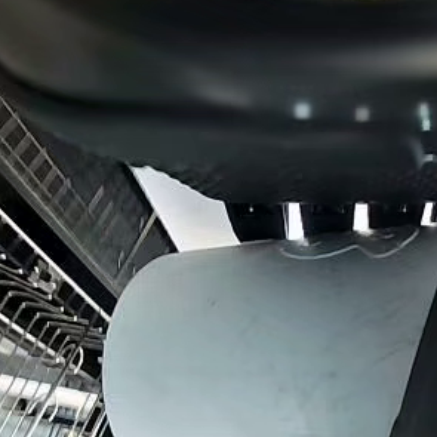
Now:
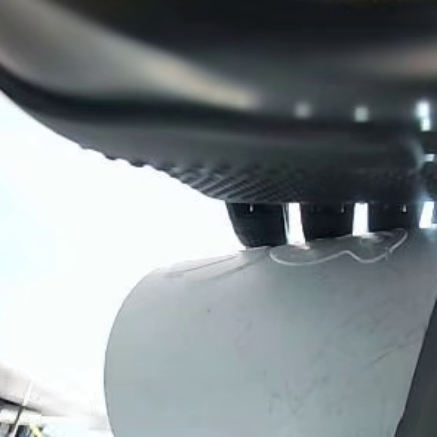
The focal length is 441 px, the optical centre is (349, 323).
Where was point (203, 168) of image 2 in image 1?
on the gripper
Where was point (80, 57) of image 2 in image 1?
on the gripper
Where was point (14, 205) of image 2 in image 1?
hidden
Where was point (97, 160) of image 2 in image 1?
hidden
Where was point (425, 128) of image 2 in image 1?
on the gripper
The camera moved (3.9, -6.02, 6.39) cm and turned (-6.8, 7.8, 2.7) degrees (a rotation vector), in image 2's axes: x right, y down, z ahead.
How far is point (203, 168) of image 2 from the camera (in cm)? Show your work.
Match in image 1: it moves with the camera, so can't triangulate
Depth by eye ≈ 6.3 cm
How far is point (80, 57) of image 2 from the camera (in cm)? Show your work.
Match in image 1: it moves with the camera, so can't triangulate
Depth by eye ≈ 4.5 cm
